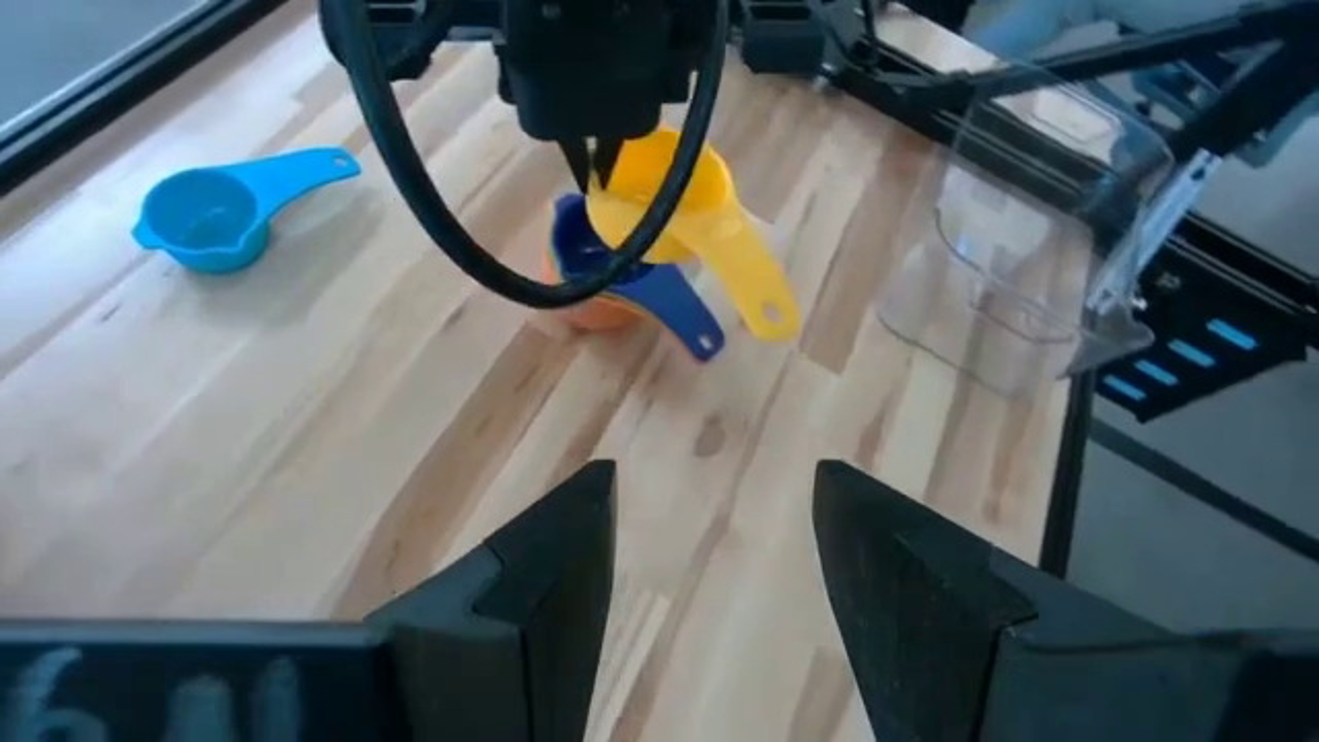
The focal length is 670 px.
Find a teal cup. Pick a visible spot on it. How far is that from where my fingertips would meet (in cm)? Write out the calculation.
Where the fingertips would meet: at (726, 493), depth ≈ 11.0 cm
Teal cup: at (209, 207), depth ≈ 43.6 cm
Ahead = object depth - fingertip depth = 43.6 - 11.0 = 32.6 cm
Right of the fingertips ≈ -31.0 cm
Down from the fingertips ≈ -13.1 cm
Distance = sqrt(ahead^2 + right^2 + down^2) = sqrt(32.6^2 + (-31.0)^2 + (-13.1)^2) = 46.9 cm
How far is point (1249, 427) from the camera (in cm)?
178.8
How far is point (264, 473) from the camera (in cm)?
38.8
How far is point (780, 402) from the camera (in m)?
0.491
